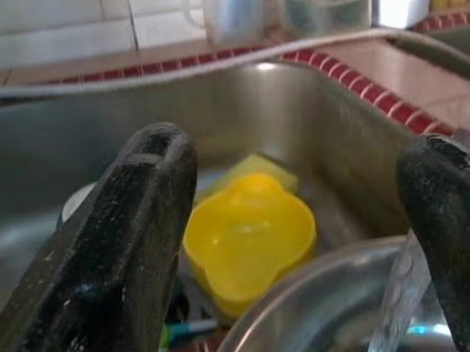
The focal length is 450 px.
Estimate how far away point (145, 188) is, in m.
0.072
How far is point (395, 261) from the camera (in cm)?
16.4
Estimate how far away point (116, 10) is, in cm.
50.1
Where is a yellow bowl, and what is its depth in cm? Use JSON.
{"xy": [245, 237], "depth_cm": 40.1}
